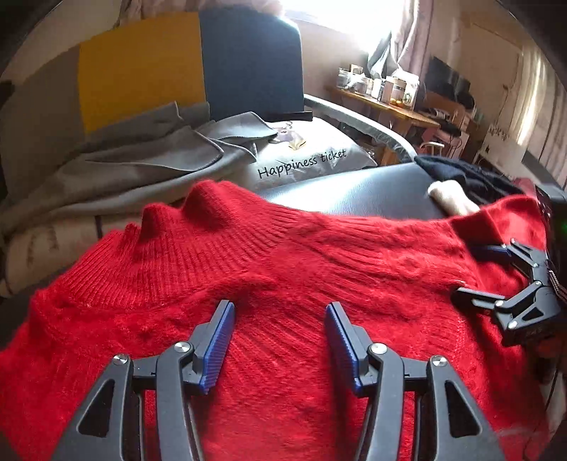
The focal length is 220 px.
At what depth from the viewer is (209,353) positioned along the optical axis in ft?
0.24

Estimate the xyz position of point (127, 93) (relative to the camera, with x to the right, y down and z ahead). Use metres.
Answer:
(-0.418, -0.417, 0.375)

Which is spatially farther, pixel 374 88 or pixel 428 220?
pixel 374 88

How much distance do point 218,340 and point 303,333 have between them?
5.1 cm

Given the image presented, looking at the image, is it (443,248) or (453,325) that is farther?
(443,248)

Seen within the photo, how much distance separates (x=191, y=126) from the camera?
1.604ft

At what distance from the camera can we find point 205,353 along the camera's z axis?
0.07m

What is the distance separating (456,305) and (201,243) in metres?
0.22

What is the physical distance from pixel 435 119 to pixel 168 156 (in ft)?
5.27

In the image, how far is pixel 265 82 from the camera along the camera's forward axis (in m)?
0.57

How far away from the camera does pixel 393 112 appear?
74.5 cm

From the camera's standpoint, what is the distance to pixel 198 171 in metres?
0.38

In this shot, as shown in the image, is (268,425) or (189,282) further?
(189,282)

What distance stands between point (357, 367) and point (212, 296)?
0.09 m

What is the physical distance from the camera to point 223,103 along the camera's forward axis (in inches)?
21.23

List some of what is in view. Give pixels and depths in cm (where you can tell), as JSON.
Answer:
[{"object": "dark cloth", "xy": [464, 177]}, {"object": "red sweater", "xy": [283, 270], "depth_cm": 14.3}, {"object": "gray blanket", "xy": [141, 160], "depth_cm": 38.4}, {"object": "gray pillow", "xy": [318, 156], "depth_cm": 52.0}]

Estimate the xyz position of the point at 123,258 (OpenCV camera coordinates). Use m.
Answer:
(-0.125, 0.010, 0.141)

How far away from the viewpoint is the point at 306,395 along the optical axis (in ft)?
0.30
